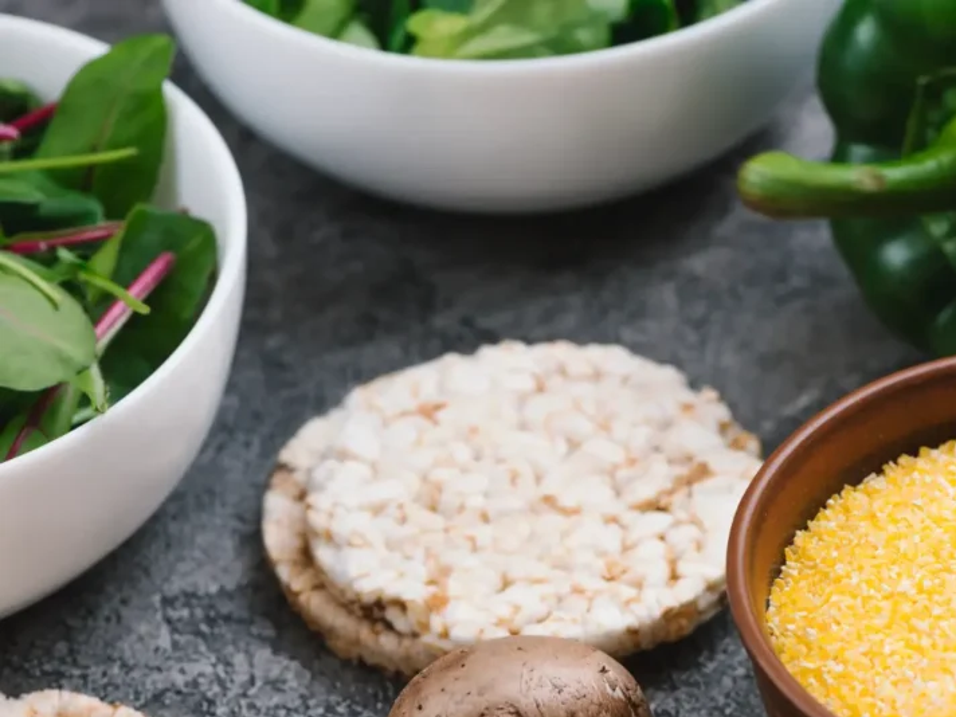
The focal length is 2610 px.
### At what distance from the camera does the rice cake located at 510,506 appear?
About 509 mm.

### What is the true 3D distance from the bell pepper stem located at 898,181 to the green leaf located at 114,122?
Estimated: 160 mm.

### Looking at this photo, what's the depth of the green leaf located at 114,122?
I'd say 532 mm.

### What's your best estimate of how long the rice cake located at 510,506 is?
Best guess, 96 mm.

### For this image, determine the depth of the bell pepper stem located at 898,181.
Looks like 514 mm.

